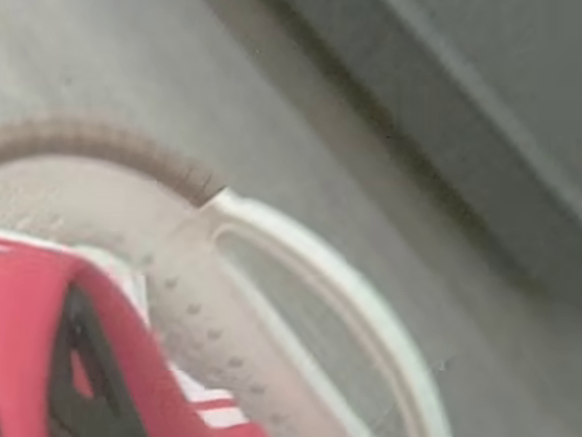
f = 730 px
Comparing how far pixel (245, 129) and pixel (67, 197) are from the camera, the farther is pixel (245, 129).
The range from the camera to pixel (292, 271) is 0.266 m.
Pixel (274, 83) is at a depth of 0.486 m.
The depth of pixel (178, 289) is 0.279 m.
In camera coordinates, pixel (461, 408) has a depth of 0.466 m.
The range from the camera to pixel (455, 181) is 0.436 m.
